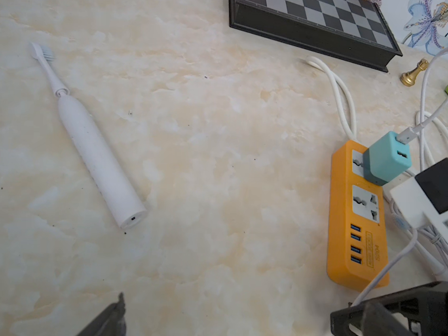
Is there more horizontal room between the power strip and the left edge of the photo than between it and the right edge? yes
Suppose the lens faces north horizontally: is the teal adapter more to the west or east of the image centre? east
